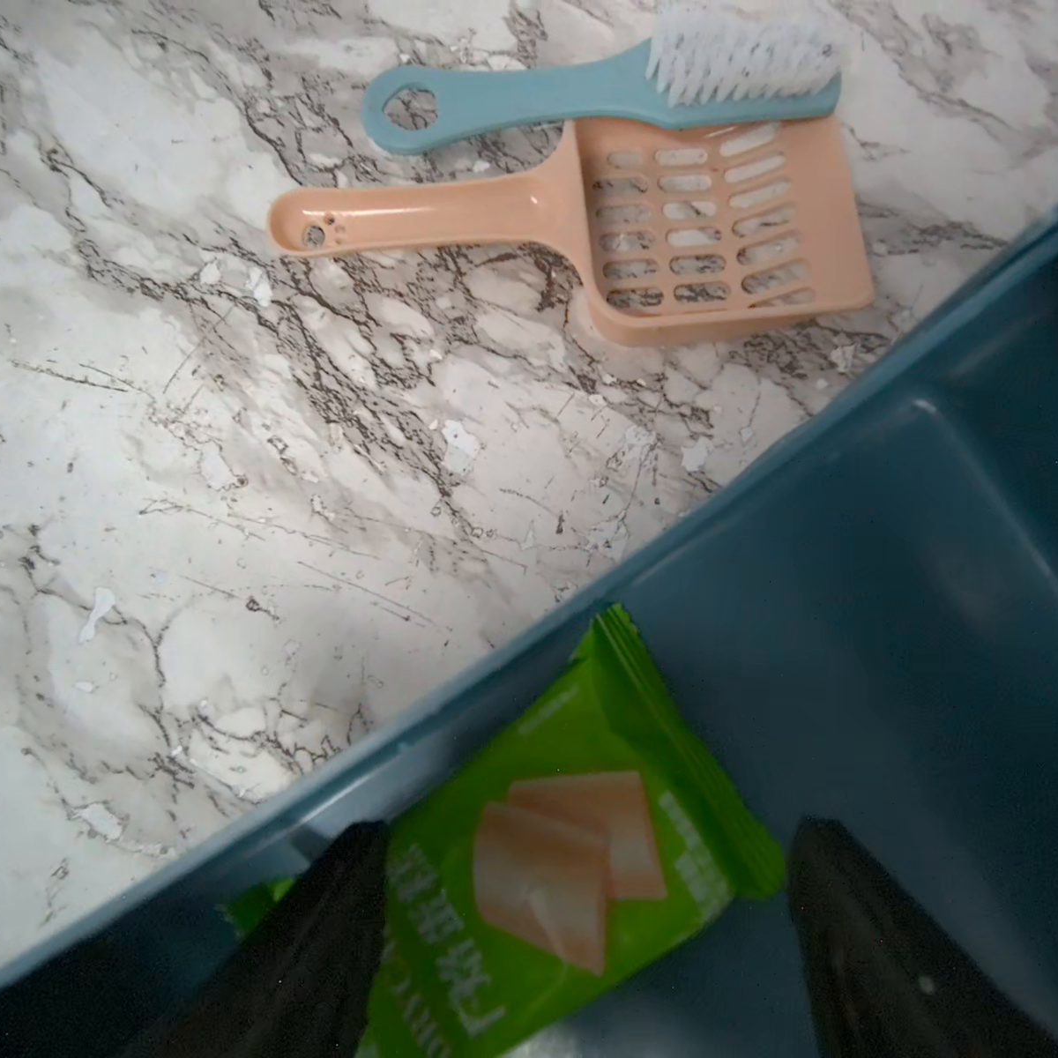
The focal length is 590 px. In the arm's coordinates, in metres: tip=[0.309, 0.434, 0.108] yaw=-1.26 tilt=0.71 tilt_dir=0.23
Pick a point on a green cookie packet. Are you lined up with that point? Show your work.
Green cookie packet: at (552, 879)
Going straight down, the gripper lands at: (579, 857)
Offset right in the image ≈ -0.004 m
Offset up in the image ≈ -0.003 m
Image right, in the arm's axes = (cos(yaw), sin(yaw)) = (cos(-1.26), sin(-1.26)) = (0.306, -0.952)
Image up, in the arm's axes = (-sin(yaw), cos(yaw)) = (0.952, 0.306)
Move = offset right × image right + offset up × image up = -0.004 × (0.306, -0.952) + (-0.003) × (0.952, 0.306) = (-0.004, 0.003) m
New position = tip + move = (0.309, 0.434) + (-0.004, 0.003) = (0.305, 0.437) m
Length of the move = √((-0.004)² + 0.003²) = 0.005 m
Lined up (within 0.02 m)? 0.005 < 0.02, so yes
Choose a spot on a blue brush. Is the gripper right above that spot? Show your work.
Blue brush: at (606, 88)
Going straight down, the gripper lands at: (579, 857)
Offset right in the image ≈ 0.012 m
Offset up in the image ≈ 0.208 m
Image right, in the arm's axes = (cos(yaw), sin(yaw)) = (cos(-1.26), sin(-1.26)) = (0.306, -0.952)
Image up, in the arm's axes = (-sin(yaw), cos(yaw)) = (0.952, 0.306)
Move = offset right × image right + offset up × image up = 0.012 × (0.306, -0.952) + 0.208 × (0.952, 0.306) = (0.202, 0.052) m
New position = tip + move = (0.309, 0.434) + (0.202, 0.052) = (0.511, 0.486) m
Length of the move = √(0.202² + 0.052²) = 0.209 m
Lined up (within 0.02 m)? 0.209 ≥ 0.02, so no
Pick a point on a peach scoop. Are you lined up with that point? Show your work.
Peach scoop: at (689, 228)
Going straight down, the gripper lands at: (579, 857)
Offset right in the image ≈ 0.047 m
Offset up in the image ≈ 0.181 m
Image right, in the arm's axes = (cos(yaw), sin(yaw)) = (cos(-1.26), sin(-1.26)) = (0.306, -0.952)
Image up, in the arm's axes = (-sin(yaw), cos(yaw)) = (0.952, 0.306)
Move = offset right × image right + offset up × image up = 0.047 × (0.306, -0.952) + 0.181 × (0.952, 0.306) = (0.187, 0.011) m
New position = tip + move = (0.309, 0.434) + (0.187, 0.011) = (0.496, 0.445) m
Length of the move = √(0.187² + 0.011²) = 0.187 m
Lined up (within 0.02 m)? 0.187 ≥ 0.02, so no
